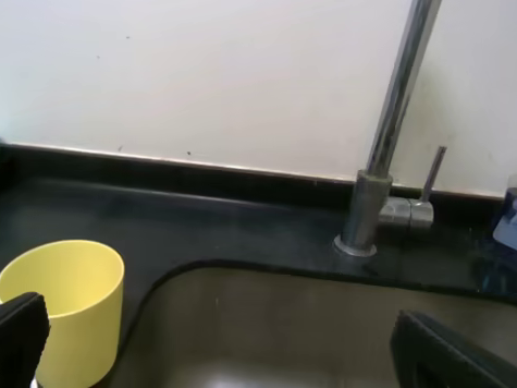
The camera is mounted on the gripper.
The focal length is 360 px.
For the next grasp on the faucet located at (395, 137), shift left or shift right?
right
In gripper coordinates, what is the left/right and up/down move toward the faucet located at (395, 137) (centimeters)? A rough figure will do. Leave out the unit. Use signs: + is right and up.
(18, -5)
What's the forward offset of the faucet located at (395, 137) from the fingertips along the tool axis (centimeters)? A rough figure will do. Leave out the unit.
29
